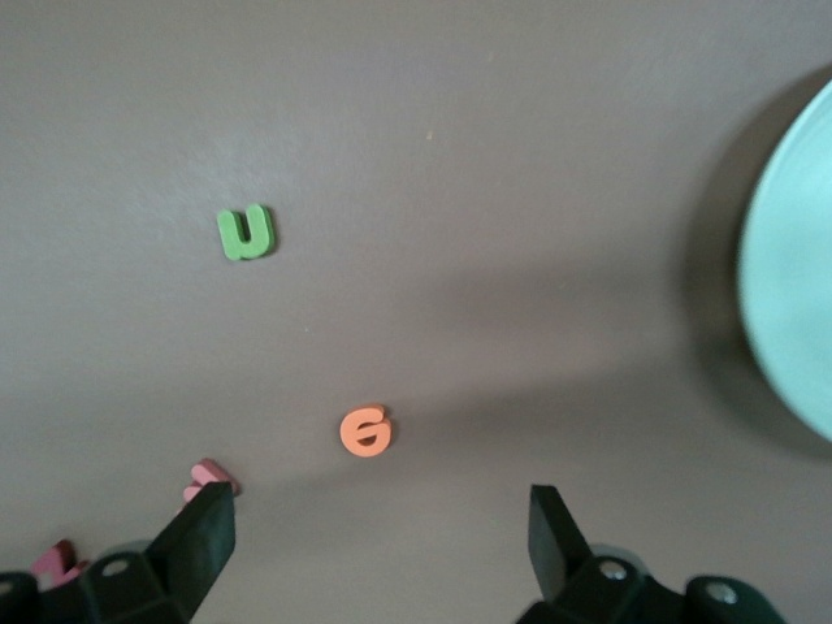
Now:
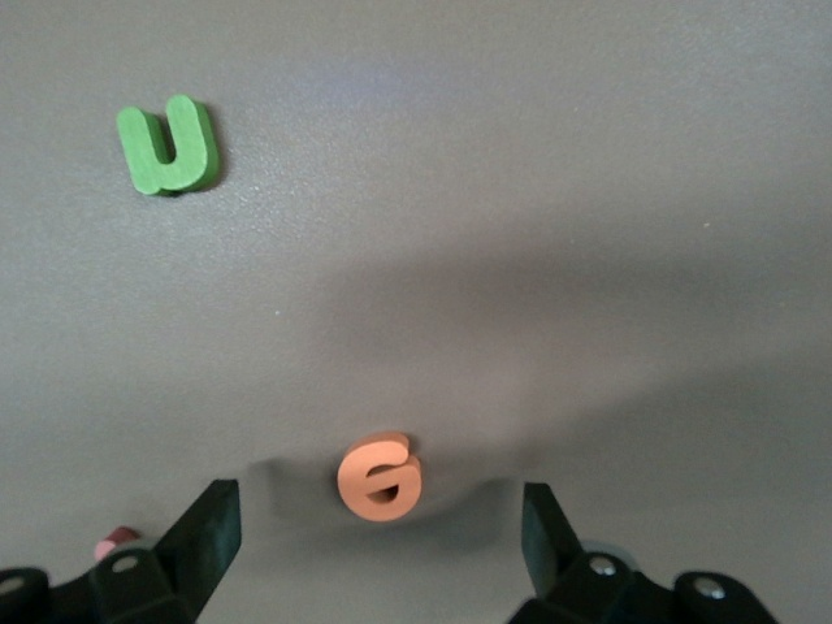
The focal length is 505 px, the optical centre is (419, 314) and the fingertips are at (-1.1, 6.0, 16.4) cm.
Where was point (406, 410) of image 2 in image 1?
[384, 388]
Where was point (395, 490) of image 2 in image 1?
[374, 438]
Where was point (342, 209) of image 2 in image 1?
[350, 265]
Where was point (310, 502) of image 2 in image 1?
[322, 445]
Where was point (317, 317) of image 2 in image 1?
[331, 333]
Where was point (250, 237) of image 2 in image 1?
[292, 284]
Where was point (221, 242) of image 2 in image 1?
[274, 288]
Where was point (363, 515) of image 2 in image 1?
[355, 452]
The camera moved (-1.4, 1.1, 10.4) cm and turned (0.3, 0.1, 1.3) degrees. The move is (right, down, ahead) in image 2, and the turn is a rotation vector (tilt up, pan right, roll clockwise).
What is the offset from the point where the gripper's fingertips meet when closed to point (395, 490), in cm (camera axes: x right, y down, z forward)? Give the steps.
Match in image 1: (374, 438)
Lens distortion: small
Without the rotation = (374, 438) rotated by (-0.3, -0.1, -1.3) degrees = (376, 442)
Parallax in y = 442 - 490 = -48 px
Pixels from centre = 442 - 314 = 128 px
Depth = (focal length * move down - pixels from centre * move ahead) / parallax = (505 * 1.1 - 128 * 10.4) / (-48) = (555.5 - 1331.2) / (-48) = -775.7 / (-48) = 16.2 cm
Right of the camera = (x - centre x) * depth / focal length = (395 - 419) * 16.2 / 505 = -0.8 cm
Down from the camera = (y - centre y) * depth / focal length = (490 - 314) * 16.2 / 505 = 5.6 cm
Offset = (right, down, depth) - fingertips = (-0.8, 5.6, 16.2) - (-1.1, 6.0, 16.4) = (0.3, -0.4, -0.2) cm
Is that point where the fingertips would close? yes
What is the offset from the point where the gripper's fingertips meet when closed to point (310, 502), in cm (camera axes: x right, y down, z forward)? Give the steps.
Match in image 1: (322, 445)
Lens distortion: small
Without the rotation = (322, 445) rotated by (-0.3, -0.1, -1.3) degrees = (324, 450)
Parallax in y = 450 - 502 = -52 px
Pixels from centre = 450 - 314 = 136 px
Depth = (focal length * move down - pixels from centre * move ahead) / parallax = (505 * 1.1 - 136 * 10.4) / (-52) = (555.5 - 1414.4) / (-52) = -858.9 / (-52) = 16.5 cm
Right of the camera = (x - centre x) * depth / focal length = (310 - 419) * 16.5 / 505 = -3.6 cm
Down from the camera = (y - centre y) * depth / focal length = (502 - 314) * 16.5 / 505 = 6.1 cm
Offset = (right, down, depth) - fingertips = (-3.6, 6.1, 16.5) - (-1.1, 6.0, 16.4) = (-2.5, 0.1, 0.1) cm
Is that point where the fingertips would close? maybe
